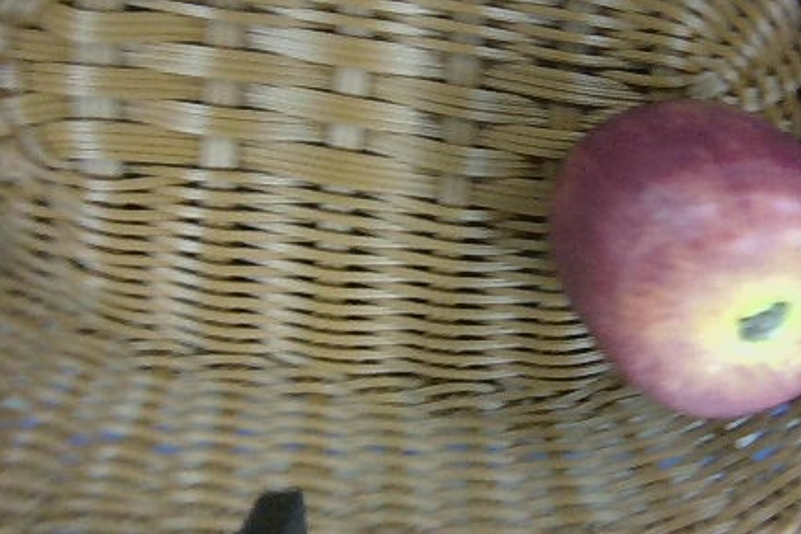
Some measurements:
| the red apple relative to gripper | right 1.5 inches, up 1.5 inches, forward 1.8 inches |
